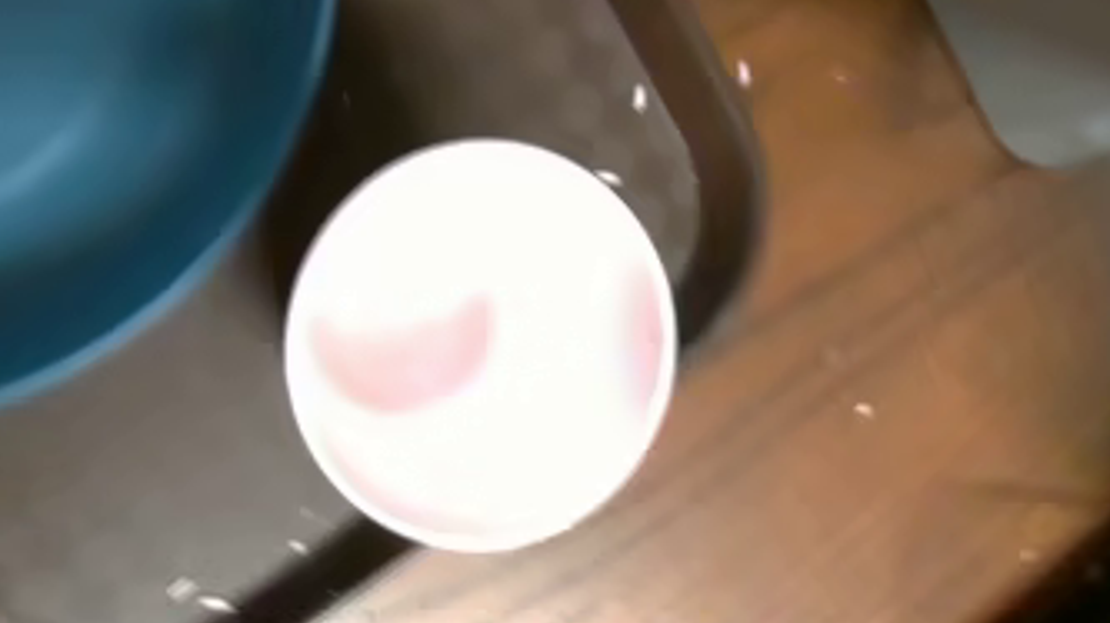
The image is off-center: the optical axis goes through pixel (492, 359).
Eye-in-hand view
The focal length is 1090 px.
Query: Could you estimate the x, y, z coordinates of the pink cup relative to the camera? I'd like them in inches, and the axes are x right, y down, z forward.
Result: (-0.1, -0.3, 9.3)
